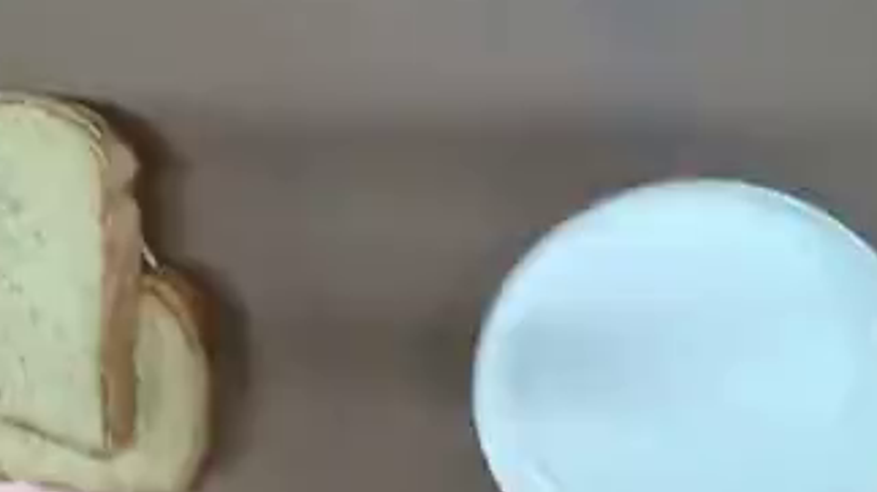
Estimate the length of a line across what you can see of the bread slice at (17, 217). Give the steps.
Physical size ≈ 13.9 cm
Edge pixels: (11, 422), (22, 96)
Size in pixels = √((22 - 11)² + (422 - 96)²) = 326 px
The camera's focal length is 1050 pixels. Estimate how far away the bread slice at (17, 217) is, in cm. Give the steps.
Depth = focal length × physical size / size in pixels = 1050 × 13.9 / 326 = 44.8 cm
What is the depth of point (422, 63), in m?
0.44
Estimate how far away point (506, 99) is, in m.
0.44
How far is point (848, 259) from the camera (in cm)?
42.5
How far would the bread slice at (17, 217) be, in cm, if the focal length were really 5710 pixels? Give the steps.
Depth = focal length × physical size / size in pixels = 5710 × 13.9 / 326 = 243.5 cm
